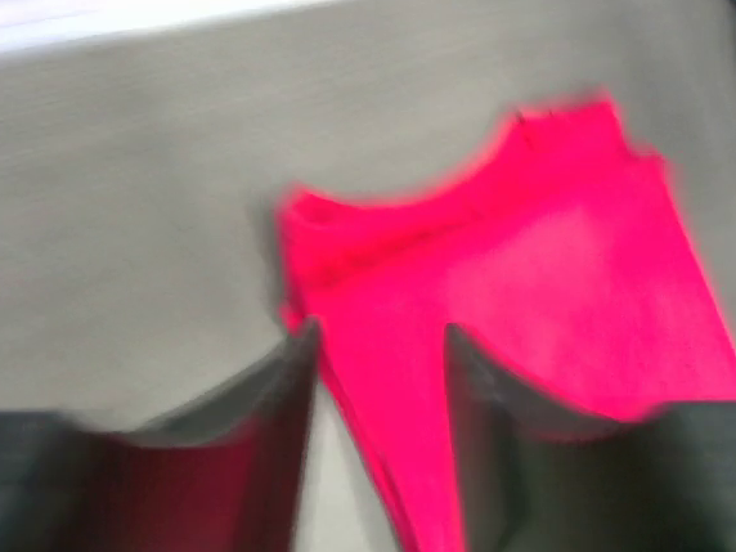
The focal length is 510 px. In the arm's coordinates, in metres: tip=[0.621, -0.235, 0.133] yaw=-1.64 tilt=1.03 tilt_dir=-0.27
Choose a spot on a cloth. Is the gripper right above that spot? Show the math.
Cloth: pixel (553, 250)
Going straight down, the gripper lands at: (319, 330)
Error right in the image ≈ 0.135 m
Error up in the image ≈ 0.046 m
Image right, in the arm's axes = (cos(yaw), sin(yaw)) = (cos(-1.64), sin(-1.64)) = (-0.069, -0.998)
Image up, in the arm's axes = (-sin(yaw), cos(yaw)) = (0.998, -0.069)
Move = error right × image right + error up × image up = 0.135 × (-0.069, -0.998) + 0.046 × (0.998, -0.069) = (0.037, -0.138) m
New position = tip + move = (0.621, -0.235) + (0.037, -0.138) = (0.658, -0.373) m
Length of the move = √(0.037² + (-0.138)²) = 0.143 m
Lined up (within 0.02 m)? 0.143 ≥ 0.02, so no
